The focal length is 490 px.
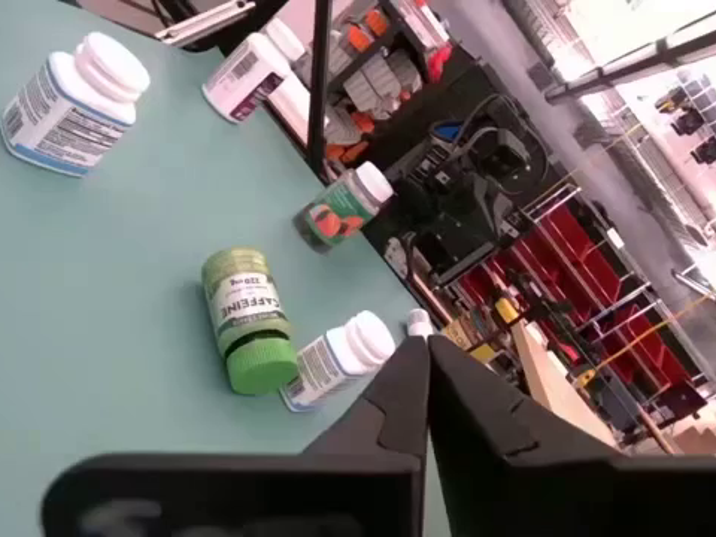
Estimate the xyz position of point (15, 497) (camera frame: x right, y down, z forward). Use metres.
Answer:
(-0.131, 0.088, 0.188)

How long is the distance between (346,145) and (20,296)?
3.17m

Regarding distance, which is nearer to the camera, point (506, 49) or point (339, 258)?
point (339, 258)

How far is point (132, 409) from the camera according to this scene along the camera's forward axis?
252 mm

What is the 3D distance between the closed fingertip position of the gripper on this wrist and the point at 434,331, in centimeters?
58.9

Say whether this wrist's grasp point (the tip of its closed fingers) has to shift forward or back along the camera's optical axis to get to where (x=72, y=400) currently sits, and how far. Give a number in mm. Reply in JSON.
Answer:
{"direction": "forward", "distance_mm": 121}

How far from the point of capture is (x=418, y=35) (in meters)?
2.57

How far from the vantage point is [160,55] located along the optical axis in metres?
0.57

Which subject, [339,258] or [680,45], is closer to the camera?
[339,258]

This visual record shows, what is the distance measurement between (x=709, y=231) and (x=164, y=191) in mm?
4292

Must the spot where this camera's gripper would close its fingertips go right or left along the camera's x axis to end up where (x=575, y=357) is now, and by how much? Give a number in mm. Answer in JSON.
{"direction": "right", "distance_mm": 1211}

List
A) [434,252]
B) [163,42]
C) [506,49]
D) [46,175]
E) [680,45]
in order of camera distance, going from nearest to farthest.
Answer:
1. [46,175]
2. [163,42]
3. [680,45]
4. [506,49]
5. [434,252]

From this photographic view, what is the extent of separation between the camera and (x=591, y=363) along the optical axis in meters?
2.77

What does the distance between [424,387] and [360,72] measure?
2863mm

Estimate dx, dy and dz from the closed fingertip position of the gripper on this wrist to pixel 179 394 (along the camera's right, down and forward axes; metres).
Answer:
(-0.118, 0.054, 0.175)

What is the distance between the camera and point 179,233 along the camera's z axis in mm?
384

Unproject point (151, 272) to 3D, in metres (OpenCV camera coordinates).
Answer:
(-0.139, 0.003, 0.330)

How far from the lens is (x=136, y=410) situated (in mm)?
254

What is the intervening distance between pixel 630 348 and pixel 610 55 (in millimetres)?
2257

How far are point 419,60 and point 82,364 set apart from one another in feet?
9.58

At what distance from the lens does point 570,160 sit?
3936 millimetres

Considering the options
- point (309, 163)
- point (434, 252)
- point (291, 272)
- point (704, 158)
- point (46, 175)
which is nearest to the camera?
point (46, 175)

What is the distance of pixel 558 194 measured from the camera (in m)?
3.98

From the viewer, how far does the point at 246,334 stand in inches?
12.35

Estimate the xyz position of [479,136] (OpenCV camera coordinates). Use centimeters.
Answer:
(15.8, -17.1, 62.4)

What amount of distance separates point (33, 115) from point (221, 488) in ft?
1.07

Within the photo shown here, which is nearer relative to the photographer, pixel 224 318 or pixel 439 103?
pixel 224 318
